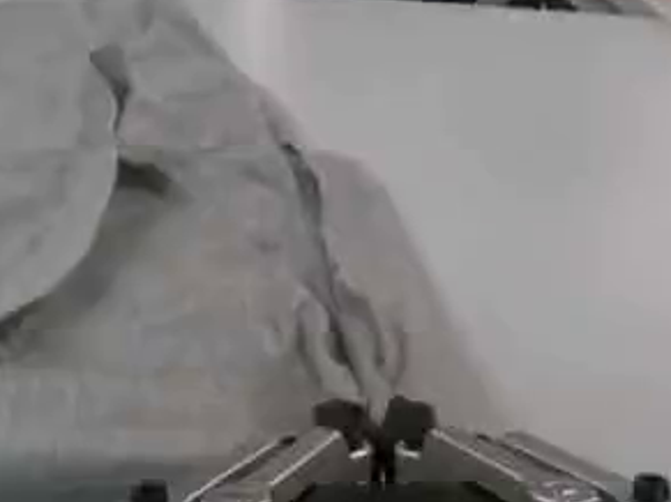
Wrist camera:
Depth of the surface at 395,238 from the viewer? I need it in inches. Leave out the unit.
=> 12.5
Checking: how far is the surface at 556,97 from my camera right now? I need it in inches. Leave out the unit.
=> 19.4
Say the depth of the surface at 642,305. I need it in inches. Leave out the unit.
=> 12.9
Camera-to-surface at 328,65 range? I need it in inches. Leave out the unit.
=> 19.0
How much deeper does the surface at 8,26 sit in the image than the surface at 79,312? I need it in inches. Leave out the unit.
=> 7.1
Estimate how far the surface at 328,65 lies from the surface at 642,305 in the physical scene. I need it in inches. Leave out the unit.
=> 9.9
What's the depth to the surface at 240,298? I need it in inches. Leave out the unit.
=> 10.7
